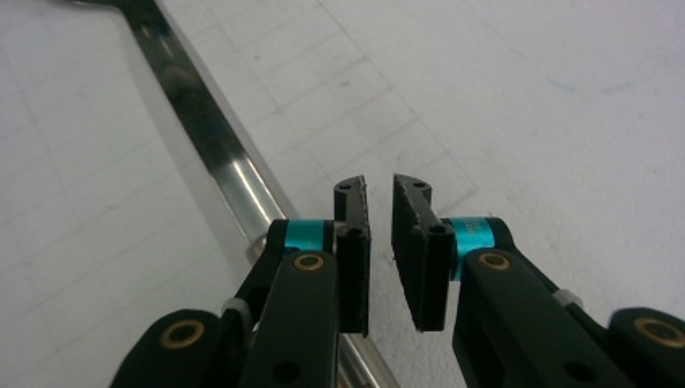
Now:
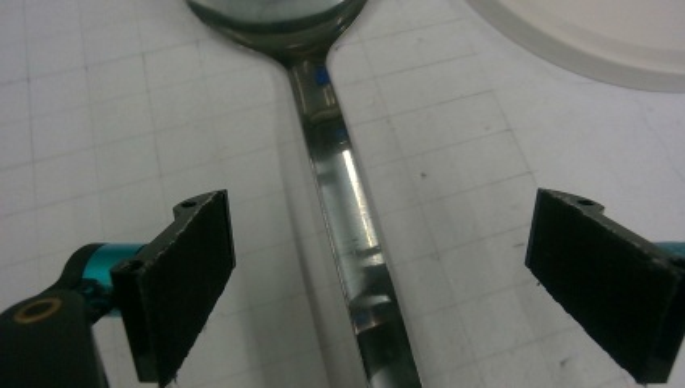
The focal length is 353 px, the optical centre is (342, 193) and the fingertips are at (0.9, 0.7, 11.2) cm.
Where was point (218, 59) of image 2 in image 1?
[64, 20]
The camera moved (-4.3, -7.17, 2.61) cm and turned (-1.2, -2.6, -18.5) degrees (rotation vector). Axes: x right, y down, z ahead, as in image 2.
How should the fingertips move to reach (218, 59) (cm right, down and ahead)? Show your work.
Same point in image 1: (64, 20)
Lens distortion: small
With the camera's turn undone = (64, 20) rotated by (1.2, 2.6, 18.5) degrees = (154, -60)
Shift in y = -60 - 59 = -119 px
Pixels from centre = -60 - 193 = -253 px
Depth = (focal length * move down - pixels from centre * move ahead) / shift = (353 * (-7.17) - (-253) * 2.61) / (-119) = (-2531.01 - (-660.33)) / (-119) = -1870.68 / (-119) = 15.7 cm
Right of the camera = (x - centre x) * depth / focal length = (218 - 342) * 15.7 / 353 = -5.5 cm
Down from the camera = (y - centre y) * depth / focal length = (59 - 193) * 15.7 / 353 = -6.0 cm
From the fingertips = (right, down, depth) - fingertips = (-5.5, -6.0, 15.7) - (0.9, 0.7, 11.2) = (-6.4, -6.7, 4.5) cm
Between the fingers? no
